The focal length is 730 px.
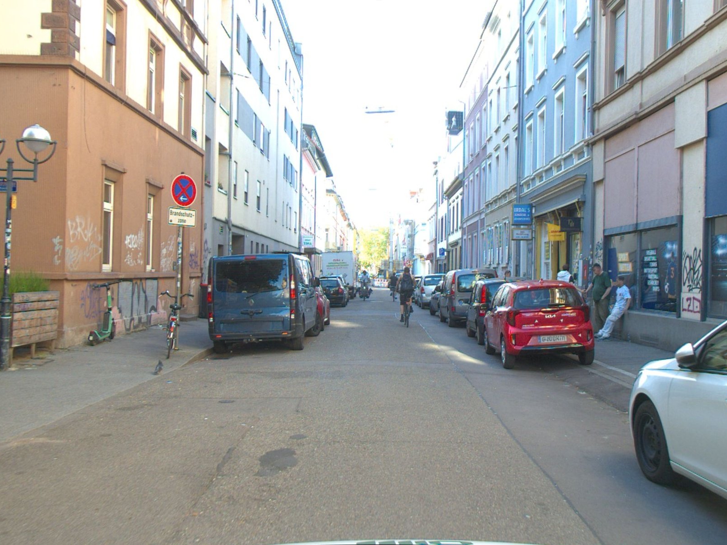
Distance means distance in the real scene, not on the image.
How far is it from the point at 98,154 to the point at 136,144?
2496mm

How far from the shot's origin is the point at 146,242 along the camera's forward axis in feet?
59.8

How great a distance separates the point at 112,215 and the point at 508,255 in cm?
2082

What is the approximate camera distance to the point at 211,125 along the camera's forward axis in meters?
25.3

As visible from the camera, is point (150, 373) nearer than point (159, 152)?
Yes

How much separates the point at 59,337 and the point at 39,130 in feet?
12.7

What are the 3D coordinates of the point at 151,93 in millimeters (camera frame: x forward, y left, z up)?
(18906, 5435, 4383)

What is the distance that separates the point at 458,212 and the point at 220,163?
2950 centimetres

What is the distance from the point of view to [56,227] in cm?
1360

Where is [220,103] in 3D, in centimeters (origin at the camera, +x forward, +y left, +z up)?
(2650, 514, 580)

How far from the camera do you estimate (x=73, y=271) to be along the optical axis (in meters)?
13.9

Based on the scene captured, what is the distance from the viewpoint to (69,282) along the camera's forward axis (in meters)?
13.8

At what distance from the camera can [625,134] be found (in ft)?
57.6

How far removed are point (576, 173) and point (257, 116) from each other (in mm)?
17772

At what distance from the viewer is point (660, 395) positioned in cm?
561

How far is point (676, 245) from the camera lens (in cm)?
1487

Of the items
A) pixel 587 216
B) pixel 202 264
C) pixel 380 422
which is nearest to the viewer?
pixel 380 422

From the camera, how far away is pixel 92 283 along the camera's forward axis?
14.8m

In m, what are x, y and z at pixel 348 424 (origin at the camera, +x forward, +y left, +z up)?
(7.42, 0.15, -1.46)

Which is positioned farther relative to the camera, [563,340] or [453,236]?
[453,236]

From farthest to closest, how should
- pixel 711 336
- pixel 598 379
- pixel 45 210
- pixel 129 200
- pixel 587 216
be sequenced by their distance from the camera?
1. pixel 587 216
2. pixel 129 200
3. pixel 45 210
4. pixel 598 379
5. pixel 711 336

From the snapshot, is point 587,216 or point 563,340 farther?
point 587,216

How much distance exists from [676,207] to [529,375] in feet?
17.2
